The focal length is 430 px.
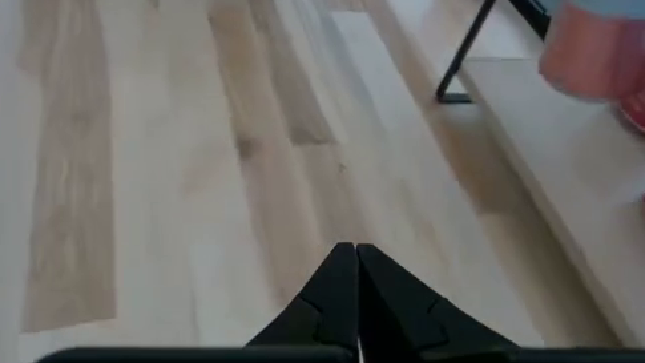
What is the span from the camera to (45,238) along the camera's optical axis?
254 millimetres

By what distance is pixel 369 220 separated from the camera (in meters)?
0.317

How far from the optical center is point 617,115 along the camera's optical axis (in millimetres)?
393

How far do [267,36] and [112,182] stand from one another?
8.45 inches

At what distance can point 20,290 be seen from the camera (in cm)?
23.4

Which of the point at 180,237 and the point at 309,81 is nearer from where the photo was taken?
the point at 180,237

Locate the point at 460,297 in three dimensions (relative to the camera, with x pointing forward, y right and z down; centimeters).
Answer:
(29.5, 9.4, 7.9)

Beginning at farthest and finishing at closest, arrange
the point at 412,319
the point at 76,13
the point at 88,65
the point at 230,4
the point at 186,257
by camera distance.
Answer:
the point at 230,4, the point at 76,13, the point at 88,65, the point at 186,257, the point at 412,319

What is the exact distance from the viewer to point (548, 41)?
29.1 cm

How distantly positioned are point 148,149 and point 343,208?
14.8cm

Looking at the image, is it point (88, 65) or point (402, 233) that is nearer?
point (402, 233)

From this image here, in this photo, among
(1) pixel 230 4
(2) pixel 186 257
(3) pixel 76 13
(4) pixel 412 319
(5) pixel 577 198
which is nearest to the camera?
(4) pixel 412 319

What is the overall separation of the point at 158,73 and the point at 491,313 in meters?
0.314

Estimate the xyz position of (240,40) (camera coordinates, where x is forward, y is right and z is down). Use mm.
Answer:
(408, -78, -133)

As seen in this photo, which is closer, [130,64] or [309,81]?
[130,64]

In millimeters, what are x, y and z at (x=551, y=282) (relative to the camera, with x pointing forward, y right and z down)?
(319, 169, 75)

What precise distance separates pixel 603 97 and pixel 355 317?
0.932 feet

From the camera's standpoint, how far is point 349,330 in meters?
0.064

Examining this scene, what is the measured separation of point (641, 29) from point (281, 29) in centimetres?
29.6

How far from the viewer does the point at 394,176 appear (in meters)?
0.349

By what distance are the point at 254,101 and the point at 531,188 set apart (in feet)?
0.746

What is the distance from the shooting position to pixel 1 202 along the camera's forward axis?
261 millimetres

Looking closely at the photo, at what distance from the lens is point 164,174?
0.300 meters
